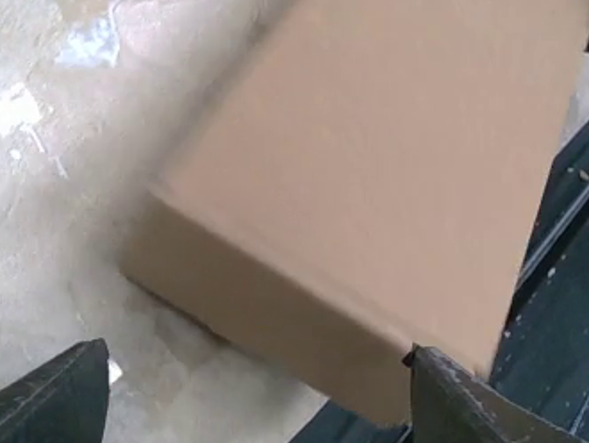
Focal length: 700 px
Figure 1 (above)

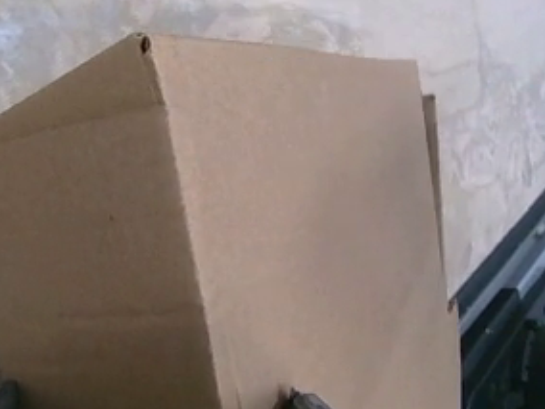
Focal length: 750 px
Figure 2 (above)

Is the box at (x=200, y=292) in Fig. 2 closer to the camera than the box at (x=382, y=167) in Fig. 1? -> yes
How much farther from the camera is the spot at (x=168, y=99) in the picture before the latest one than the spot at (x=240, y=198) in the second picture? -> 9.0 centimetres
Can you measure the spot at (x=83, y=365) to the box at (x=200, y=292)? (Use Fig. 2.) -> 2.9 centimetres
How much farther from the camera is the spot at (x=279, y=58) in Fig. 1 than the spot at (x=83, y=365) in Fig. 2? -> 6.1 centimetres
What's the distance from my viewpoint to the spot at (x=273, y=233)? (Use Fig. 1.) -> 16.6 centimetres
